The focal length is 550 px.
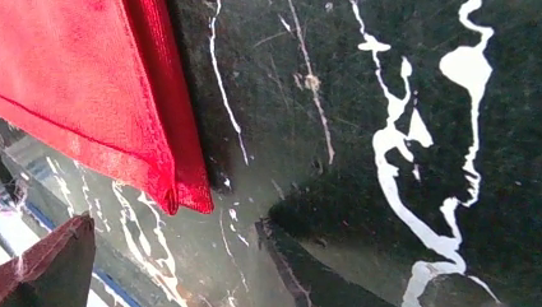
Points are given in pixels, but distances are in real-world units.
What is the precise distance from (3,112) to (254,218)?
0.148 meters

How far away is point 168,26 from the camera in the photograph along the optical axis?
0.404 ft

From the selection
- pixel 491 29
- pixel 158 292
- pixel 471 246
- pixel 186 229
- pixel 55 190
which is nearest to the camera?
pixel 491 29

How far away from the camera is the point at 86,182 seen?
0.840ft

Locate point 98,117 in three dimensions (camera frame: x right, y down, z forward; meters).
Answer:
(-0.055, -0.011, 0.171)

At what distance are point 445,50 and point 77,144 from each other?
144 mm

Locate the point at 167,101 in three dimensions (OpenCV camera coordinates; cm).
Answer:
(-2.6, -1.3, 13.5)

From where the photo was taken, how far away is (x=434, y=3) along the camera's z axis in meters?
0.079

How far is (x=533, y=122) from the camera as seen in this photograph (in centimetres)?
8.0

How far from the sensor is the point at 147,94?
0.457 feet

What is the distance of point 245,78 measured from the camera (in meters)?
0.119

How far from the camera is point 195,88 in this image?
13.5 cm

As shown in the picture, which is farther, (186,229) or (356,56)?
(186,229)

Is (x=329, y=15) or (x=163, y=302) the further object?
(x=163, y=302)

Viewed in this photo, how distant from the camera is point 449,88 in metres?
0.086

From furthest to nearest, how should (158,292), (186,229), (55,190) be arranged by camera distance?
(55,190) → (158,292) → (186,229)

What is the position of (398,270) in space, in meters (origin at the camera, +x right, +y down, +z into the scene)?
(0.027, 0.025, 0.122)

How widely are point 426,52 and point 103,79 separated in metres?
0.103

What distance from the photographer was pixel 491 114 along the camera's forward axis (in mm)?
83

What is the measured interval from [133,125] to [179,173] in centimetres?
2.3

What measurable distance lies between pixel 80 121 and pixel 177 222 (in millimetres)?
50

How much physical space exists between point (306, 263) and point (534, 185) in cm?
4.2

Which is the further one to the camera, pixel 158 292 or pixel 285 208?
pixel 158 292
